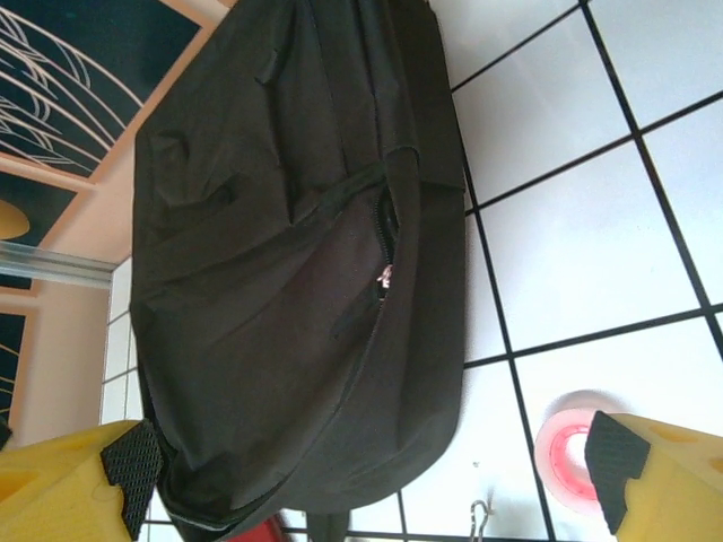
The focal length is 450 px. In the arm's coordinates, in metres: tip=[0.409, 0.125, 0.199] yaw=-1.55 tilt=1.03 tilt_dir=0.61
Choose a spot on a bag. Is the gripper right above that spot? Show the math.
Bag: at (282, 282)
Going straight down, the gripper lands at: (625, 428)
Offset right in the picture ~ -0.170 m
Offset up in the picture ~ 0.098 m
Picture right, in the arm's axes = (cos(yaw), sin(yaw)) = (cos(-1.55), sin(-1.55)) = (0.021, -1.000)
Picture up, in the arm's axes = (-sin(yaw), cos(yaw)) = (1.000, 0.021)
Move = offset right * picture right + offset up * picture up = -0.170 * (0.021, -1.000) + 0.098 * (1.000, 0.021) = (0.094, 0.172) m
Goal = tip + move = (0.409, 0.125) + (0.094, 0.172) = (0.503, 0.297) m
Length of the move = sqrt(0.094**2 + 0.172**2) = 0.196 m
Lined up (within 0.02 m)? 0.196 >= 0.02, so no
